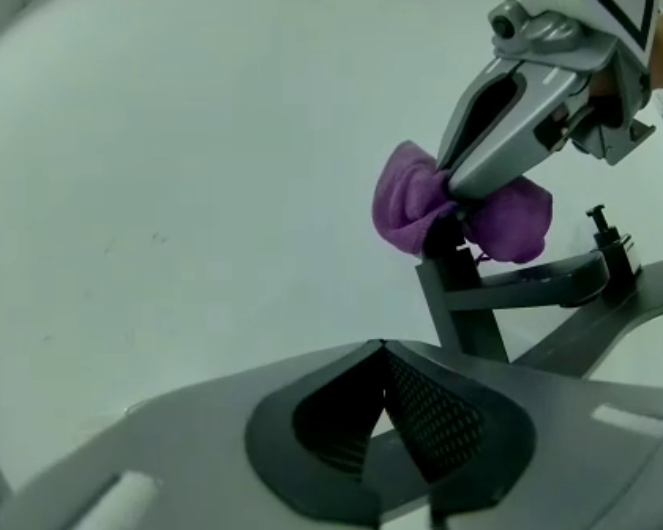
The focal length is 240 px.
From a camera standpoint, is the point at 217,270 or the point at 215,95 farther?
the point at 215,95

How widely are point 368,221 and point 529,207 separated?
0.532ft

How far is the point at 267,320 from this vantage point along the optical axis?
9.24 inches

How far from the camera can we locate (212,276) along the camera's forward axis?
0.238m

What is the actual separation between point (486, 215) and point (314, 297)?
0.173 meters

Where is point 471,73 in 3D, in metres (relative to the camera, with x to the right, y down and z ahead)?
(0.258, -0.372, 0.316)

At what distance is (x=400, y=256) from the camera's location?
251mm

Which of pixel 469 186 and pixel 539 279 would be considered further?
pixel 469 186

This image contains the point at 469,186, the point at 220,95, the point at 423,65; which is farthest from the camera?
the point at 423,65

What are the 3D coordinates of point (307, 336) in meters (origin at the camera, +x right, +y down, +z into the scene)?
(-0.025, 0.070, 0.234)

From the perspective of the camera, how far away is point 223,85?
0.910 ft

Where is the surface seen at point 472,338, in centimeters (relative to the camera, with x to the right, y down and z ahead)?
(11.0, 6.3, 17.0)

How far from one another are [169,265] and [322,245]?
162 millimetres

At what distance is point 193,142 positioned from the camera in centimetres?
26.0

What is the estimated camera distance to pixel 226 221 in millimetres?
248

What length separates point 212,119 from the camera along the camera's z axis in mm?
267

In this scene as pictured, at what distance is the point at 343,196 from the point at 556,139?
20.8cm

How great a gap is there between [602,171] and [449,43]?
47.7cm

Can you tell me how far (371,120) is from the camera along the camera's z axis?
0.279m

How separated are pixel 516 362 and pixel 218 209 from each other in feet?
1.234

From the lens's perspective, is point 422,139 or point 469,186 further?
point 422,139

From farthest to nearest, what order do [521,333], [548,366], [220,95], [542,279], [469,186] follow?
1. [220,95]
2. [521,333]
3. [548,366]
4. [469,186]
5. [542,279]

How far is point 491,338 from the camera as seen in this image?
0.553 ft
